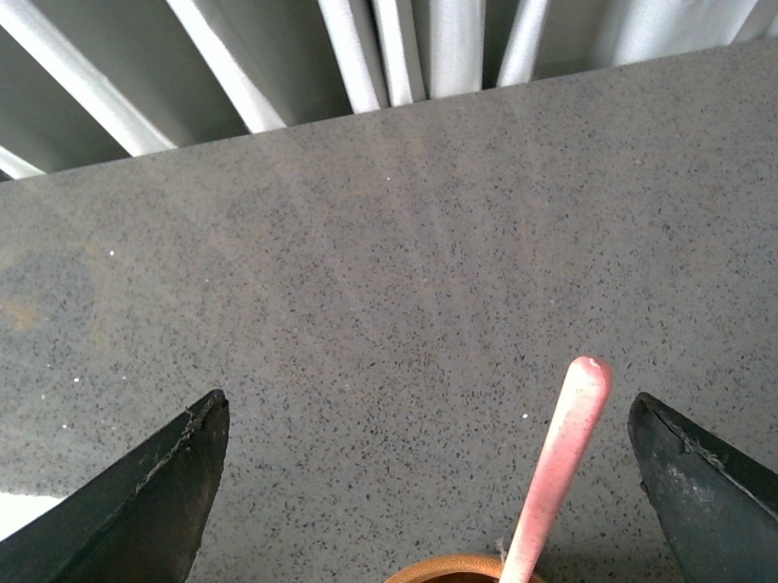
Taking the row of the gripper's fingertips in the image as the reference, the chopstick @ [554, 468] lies below it.
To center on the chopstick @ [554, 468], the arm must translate right.
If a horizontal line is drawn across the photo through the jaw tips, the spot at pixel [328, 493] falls below it.
